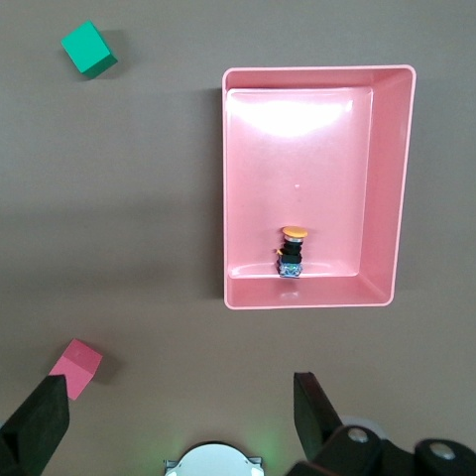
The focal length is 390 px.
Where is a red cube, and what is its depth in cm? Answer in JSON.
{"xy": [76, 368], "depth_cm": 61.6}
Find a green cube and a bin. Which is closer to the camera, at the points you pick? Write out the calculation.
Green cube: at (87, 48), depth ≈ 50.9 cm
Bin: at (313, 298), depth ≈ 56.8 cm
Depths: 50.9 < 56.8
Closer to the camera: green cube
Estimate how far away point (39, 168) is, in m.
0.597
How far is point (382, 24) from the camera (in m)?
0.547
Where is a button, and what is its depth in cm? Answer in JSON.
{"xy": [293, 251], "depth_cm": 60.0}
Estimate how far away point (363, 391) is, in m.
0.697
